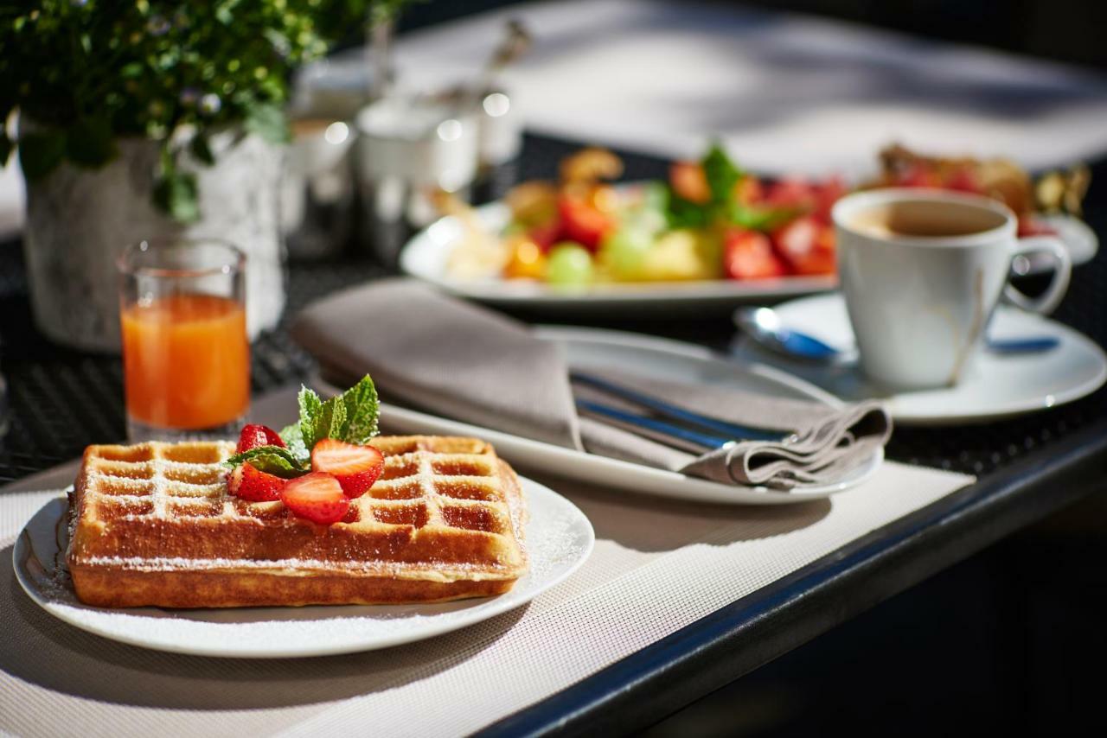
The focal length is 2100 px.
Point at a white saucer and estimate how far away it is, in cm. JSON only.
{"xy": [300, 623], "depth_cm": 66.2}
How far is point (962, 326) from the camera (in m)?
0.857
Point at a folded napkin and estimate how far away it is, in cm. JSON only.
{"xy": [544, 391], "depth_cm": 79.3}
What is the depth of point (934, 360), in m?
0.863
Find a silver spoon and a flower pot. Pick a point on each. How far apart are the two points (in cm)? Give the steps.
Silver spoon: pixel (828, 354), depth ≈ 89.5 cm
Flower pot: pixel (131, 216), depth ≈ 89.1 cm
Difference across the image ≈ 30.1 cm
Depth difference = 89.5 - 89.1 = 0.4 cm
Total distance = √(difference across the image² + depth difference²) = √(30.1² + 0.4²) = 30.1 cm
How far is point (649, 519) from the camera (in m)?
0.756
